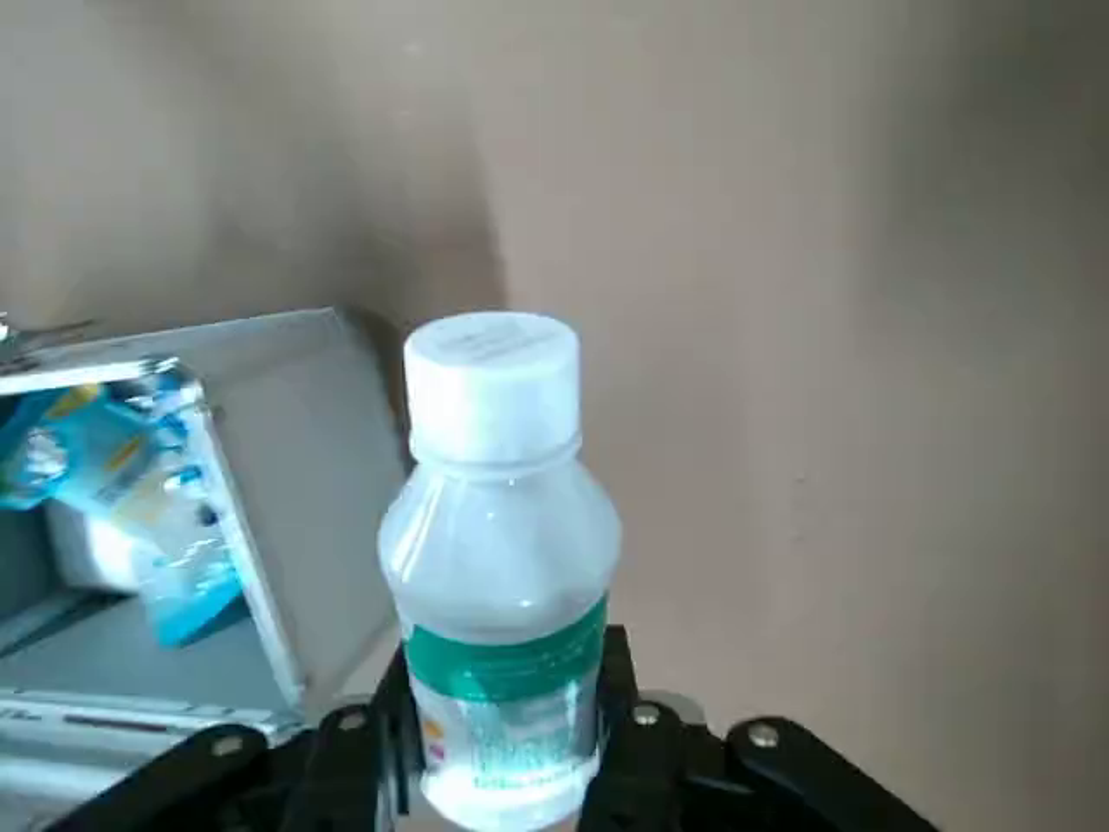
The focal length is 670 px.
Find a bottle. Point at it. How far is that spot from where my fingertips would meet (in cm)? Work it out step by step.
Where the fingertips would meet: at (520, 654), depth ≈ 15.6 cm
Bottle: at (498, 541), depth ≈ 10.4 cm
Ahead = object depth − fingertip depth = 10.4 − 15.6 = -5.2 cm
Right of the fingertips ≈ -0.1 cm
Down from the fingertips ≈ -3.6 cm
Total distance = √(ahead² + right² + down²) = √((-5.2)² + (-0.1)² + (-3.6)²) = 6.3 cm
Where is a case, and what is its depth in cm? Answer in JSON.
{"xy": [302, 455], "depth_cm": 27.5}
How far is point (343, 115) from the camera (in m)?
0.306
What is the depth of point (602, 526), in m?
0.115
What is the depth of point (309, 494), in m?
0.278
